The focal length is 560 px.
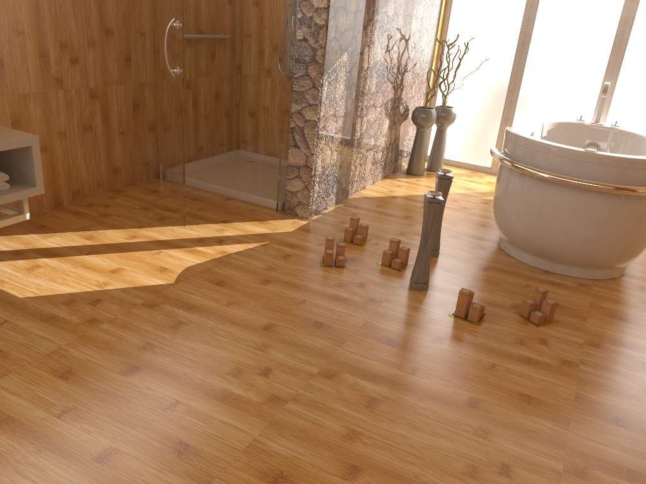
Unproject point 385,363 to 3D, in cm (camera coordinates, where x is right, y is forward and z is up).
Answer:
(23, 209, -45)

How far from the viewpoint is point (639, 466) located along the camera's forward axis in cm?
171

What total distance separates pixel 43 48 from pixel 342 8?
1.59 meters

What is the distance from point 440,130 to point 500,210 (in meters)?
1.77

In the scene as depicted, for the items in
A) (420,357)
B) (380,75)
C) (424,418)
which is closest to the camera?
(424,418)

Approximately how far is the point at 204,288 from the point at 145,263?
38 cm

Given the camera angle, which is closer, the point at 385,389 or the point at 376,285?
the point at 385,389

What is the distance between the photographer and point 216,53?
4141 millimetres

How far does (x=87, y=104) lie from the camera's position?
3.24 meters

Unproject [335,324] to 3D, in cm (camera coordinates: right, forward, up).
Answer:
(5, 231, -34)

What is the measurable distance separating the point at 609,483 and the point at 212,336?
1.40 metres

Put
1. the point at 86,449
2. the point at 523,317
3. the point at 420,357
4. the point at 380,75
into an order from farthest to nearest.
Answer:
the point at 380,75 > the point at 523,317 > the point at 420,357 > the point at 86,449

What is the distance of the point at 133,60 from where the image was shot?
346 cm

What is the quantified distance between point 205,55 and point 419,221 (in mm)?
1959

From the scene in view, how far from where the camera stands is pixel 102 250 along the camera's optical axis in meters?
2.76

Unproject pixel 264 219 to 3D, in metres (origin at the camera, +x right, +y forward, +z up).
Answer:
(-0.35, 3.36, 0.13)

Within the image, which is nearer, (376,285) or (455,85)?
(376,285)

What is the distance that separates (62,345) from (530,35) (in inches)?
160

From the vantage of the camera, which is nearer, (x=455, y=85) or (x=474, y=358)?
(x=474, y=358)

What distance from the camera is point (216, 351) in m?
2.06

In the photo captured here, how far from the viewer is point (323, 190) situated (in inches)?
136

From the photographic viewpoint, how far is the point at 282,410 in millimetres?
1793

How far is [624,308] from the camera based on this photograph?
8.83 ft
